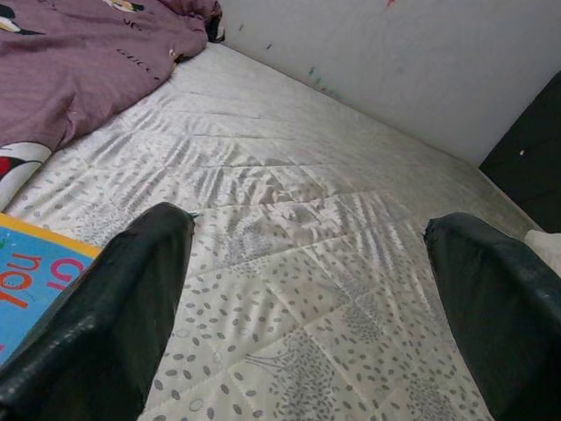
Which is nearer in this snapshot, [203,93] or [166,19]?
[203,93]

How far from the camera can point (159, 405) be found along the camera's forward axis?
24.2 cm

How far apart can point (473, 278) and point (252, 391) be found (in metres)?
0.248

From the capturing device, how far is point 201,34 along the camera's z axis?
43.01 inches

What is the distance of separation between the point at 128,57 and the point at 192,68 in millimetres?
227

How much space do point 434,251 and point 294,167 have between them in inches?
22.99

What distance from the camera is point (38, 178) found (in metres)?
0.363

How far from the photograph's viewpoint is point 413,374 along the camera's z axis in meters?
0.370

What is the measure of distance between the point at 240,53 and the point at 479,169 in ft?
3.561

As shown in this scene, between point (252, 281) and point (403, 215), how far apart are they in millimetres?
447

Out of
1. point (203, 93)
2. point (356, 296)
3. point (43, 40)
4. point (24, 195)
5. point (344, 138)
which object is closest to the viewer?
point (24, 195)

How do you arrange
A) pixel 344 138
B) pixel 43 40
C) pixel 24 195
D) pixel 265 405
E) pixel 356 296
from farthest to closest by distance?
pixel 344 138 > pixel 43 40 > pixel 356 296 > pixel 24 195 > pixel 265 405

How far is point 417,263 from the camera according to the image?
0.576 m

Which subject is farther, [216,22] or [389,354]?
[216,22]

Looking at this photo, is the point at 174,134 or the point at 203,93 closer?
the point at 174,134

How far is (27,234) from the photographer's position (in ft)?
0.954

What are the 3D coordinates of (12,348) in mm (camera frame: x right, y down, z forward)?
(-169, 88, 221)

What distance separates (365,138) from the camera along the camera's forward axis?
1.096 metres

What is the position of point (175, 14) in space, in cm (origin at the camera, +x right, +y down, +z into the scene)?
(-34.3, -61.6, 112.7)

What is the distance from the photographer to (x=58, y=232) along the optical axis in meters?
0.320

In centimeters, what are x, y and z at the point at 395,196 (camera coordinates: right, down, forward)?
(25.3, -2.3, 79.2)

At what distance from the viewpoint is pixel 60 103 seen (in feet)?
1.386

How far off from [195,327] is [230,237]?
0.453ft
